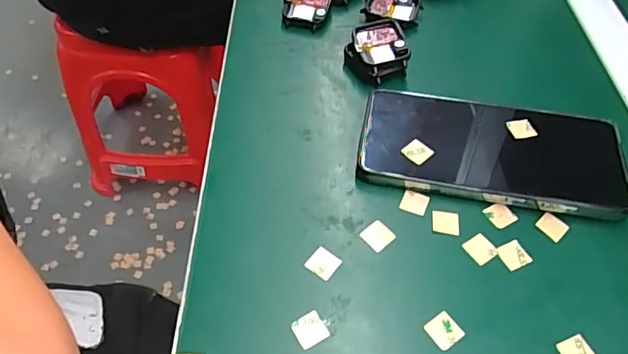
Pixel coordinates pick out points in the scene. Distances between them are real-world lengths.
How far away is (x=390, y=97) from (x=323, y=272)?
0.138 m

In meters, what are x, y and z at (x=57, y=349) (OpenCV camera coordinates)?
(-0.068, 0.046, 0.129)

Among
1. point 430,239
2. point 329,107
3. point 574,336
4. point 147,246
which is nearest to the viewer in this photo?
point 574,336

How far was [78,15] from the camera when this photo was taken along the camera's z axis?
768mm

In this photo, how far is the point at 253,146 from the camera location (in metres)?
0.322

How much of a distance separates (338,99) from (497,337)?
0.189 m

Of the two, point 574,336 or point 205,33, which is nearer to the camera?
point 574,336

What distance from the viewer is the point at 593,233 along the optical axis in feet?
0.945

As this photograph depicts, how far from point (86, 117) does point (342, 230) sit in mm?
881

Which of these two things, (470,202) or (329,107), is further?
(329,107)

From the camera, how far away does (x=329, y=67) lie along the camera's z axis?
0.375 metres

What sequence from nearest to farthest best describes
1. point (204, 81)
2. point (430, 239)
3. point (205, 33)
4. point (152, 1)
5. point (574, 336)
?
point (574, 336) → point (430, 239) → point (152, 1) → point (205, 33) → point (204, 81)

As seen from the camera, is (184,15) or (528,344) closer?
(528,344)

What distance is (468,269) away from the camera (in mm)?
273

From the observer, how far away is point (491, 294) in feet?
0.864

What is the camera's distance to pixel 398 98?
34.0 centimetres

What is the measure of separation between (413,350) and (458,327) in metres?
0.027

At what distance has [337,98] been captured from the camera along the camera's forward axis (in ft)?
1.166

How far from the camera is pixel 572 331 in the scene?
25.3 cm

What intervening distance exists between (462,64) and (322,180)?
0.601 ft

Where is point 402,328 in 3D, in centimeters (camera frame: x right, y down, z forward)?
(4.5, 7.8, 25.1)

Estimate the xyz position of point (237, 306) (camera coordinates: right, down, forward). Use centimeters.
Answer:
(-4.0, 6.8, 25.5)

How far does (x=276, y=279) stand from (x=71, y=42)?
0.791 m
